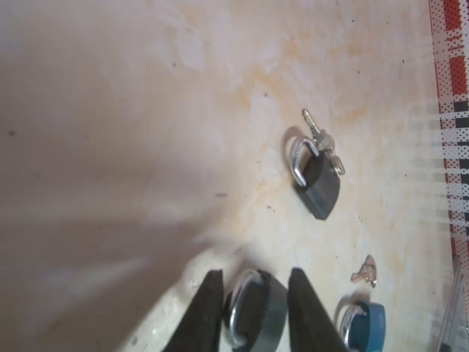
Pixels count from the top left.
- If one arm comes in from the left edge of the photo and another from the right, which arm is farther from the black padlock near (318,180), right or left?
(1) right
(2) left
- 2
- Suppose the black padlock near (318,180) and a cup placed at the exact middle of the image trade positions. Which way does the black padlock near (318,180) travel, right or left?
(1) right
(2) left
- 2
